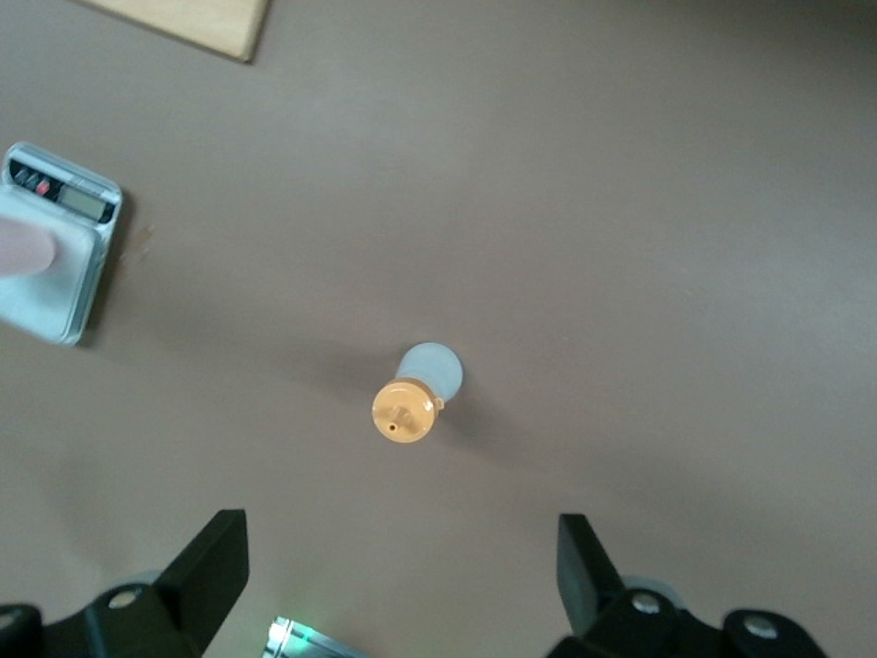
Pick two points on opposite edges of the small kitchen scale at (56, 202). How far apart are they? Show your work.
Actual span ≈ 20.0 cm
Edge pixels: (19, 327), (68, 162)
Span in the image = √((68 − 19)² + (327 − 162)²) = 172 px
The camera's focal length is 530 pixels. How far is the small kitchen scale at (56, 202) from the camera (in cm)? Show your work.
Depth = focal length × actual span / span in the image = 530 × 20.0 / 172 = 61.6 cm
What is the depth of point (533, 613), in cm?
62.2
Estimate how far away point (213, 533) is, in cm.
13.3
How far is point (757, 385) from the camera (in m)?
0.553
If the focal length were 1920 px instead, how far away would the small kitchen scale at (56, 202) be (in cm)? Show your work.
Depth = focal length × actual span / span in the image = 1920 × 20.0 / 172 = 223.3 cm
